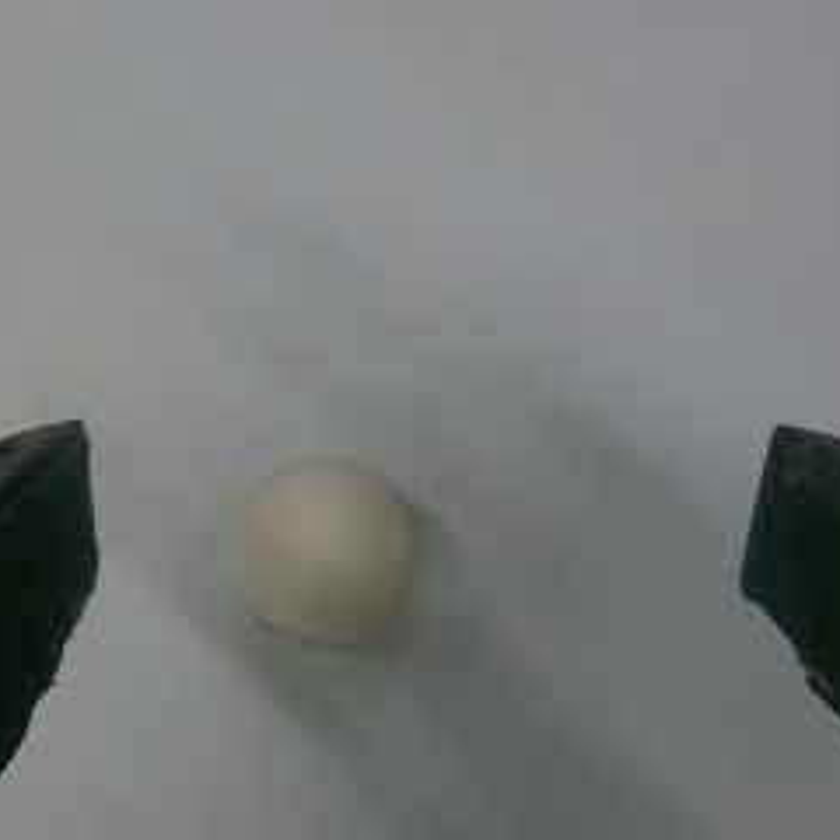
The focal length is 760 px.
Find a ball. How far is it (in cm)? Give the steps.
Pixel: (323, 547)
Opposite edges: (232, 554), (418, 554)
Span in the image = 418 - 232 = 186 px
Physical span ≈ 4.0 cm
Distance = focal length × physical span / span in the image = 760 × 4.0 / 186 = 16.3 cm
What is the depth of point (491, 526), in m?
0.189
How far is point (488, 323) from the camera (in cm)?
21.1
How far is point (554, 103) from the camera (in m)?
0.241
